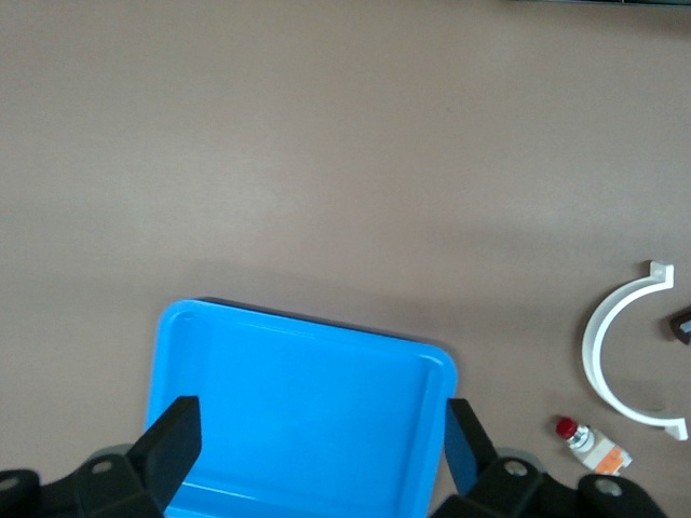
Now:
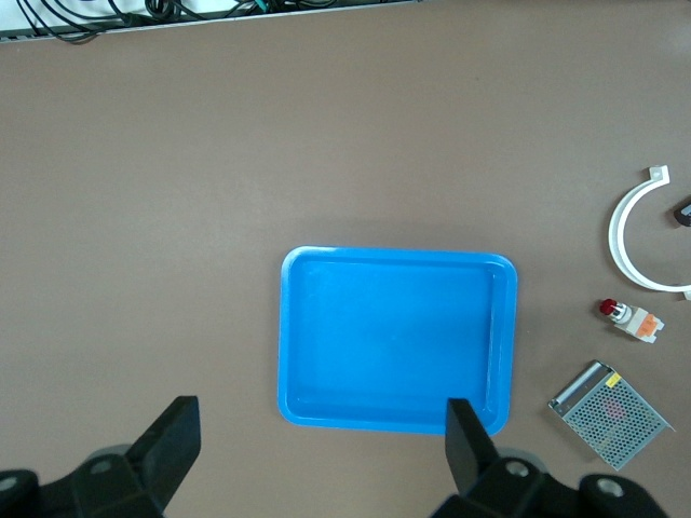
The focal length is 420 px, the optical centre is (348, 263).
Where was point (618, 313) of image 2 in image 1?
[577, 440]
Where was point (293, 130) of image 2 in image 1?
[195, 141]
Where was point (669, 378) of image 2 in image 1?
out of view
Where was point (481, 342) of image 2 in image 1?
[401, 446]
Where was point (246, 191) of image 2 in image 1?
[126, 214]
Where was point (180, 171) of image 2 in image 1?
[42, 174]
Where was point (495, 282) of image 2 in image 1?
[429, 379]
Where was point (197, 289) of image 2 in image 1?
[52, 330]
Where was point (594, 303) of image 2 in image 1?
[550, 419]
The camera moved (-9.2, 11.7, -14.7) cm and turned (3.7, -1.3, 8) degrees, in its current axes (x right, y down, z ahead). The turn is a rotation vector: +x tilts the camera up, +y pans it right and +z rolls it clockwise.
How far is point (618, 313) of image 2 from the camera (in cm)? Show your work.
Match in image 1: (577, 440)
Lens distortion: small
With the camera's turn undone = (577, 440) rotated by (-3.7, 1.3, -8) degrees = (622, 439)
Shift in y = 439 - 313 = 126 px
Pixels from centre = 439 - 263 = 176 px
Depth = (focal length * move down - pixels from centre * move ahead) / shift = (420 * 11.7 - 176 * (-14.7)) / 126 = (4914 - (-2587.2)) / 126 = 7501.2 / 126 = 59.5 cm
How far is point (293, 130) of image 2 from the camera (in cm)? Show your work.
Match in image 1: (195, 141)
Lens distortion: small
With the camera's turn undone = (195, 141) rotated by (-3.7, 1.3, -8) degrees = (195, 192)
Shift in x = 195 - 293 = -98 px
Pixels from centre = 195 - 348 = -153 px
Depth = (focal length * move right - pixels from centre * move ahead) / shift = (420 * (-9.2) - (-153) * (-14.7)) / (-98) = (-3864 - 2249.1) / (-98) = -6113.1 / (-98) = 62.4 cm
